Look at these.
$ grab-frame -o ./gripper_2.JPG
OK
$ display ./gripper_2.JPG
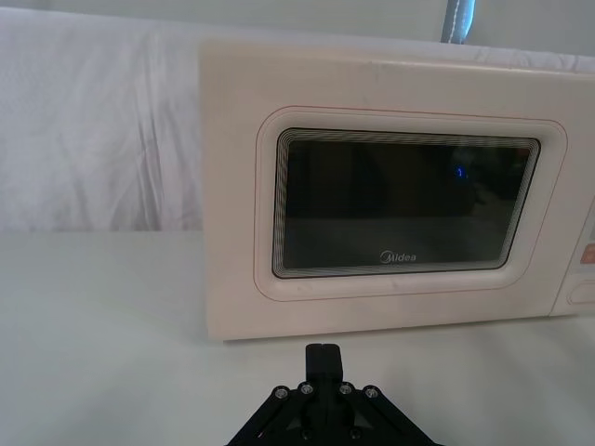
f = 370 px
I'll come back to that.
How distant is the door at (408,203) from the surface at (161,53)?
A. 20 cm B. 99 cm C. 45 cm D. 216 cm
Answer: C.
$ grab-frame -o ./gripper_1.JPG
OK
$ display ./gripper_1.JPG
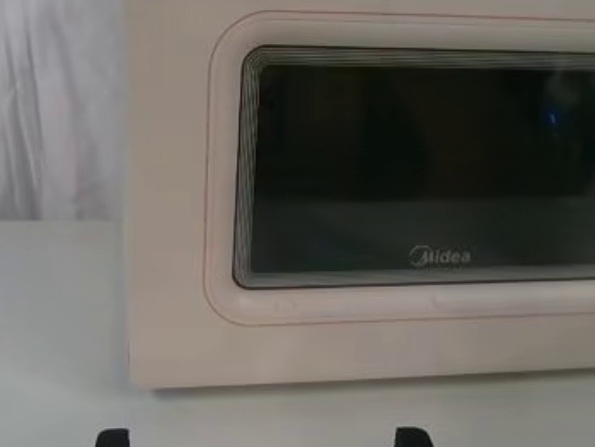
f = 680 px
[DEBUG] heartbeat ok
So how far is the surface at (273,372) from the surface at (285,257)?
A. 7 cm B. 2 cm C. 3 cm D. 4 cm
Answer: A.
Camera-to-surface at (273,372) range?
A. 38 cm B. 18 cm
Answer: A.
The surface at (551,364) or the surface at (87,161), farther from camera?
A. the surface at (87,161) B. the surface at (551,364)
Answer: A.
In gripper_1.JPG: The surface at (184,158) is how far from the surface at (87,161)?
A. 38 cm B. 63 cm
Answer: A.
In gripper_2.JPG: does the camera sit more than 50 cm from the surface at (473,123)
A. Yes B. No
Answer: B.
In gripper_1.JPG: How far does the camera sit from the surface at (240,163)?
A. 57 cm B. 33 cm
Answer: B.
